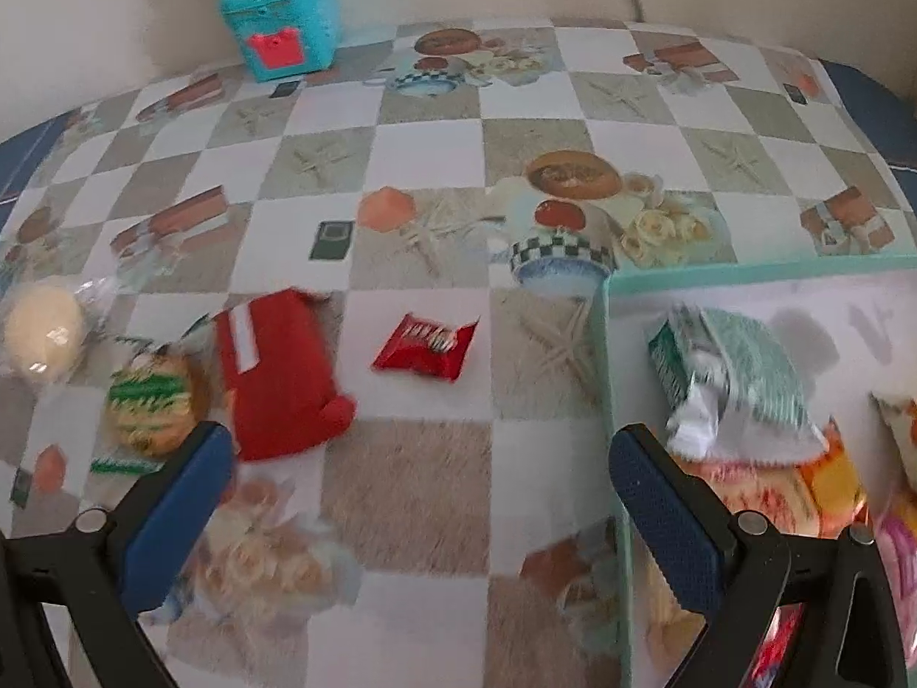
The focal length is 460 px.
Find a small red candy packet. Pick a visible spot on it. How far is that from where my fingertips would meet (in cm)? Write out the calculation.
Where the fingertips would meet: pixel (421, 416), depth ≈ 12.9 cm
Small red candy packet: pixel (431, 349), depth ≈ 17.5 cm
Ahead = object depth - fingertip depth = 17.5 - 12.9 = 4.6 cm
Right of the fingertips ≈ 0.5 cm
Down from the fingertips ≈ -1.4 cm
Distance = √(ahead² + right² + down²) = √(4.6² + 0.5² + (-1.4)²) = 4.8 cm
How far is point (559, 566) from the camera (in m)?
0.14
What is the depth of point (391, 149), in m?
0.26
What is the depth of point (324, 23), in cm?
30.3
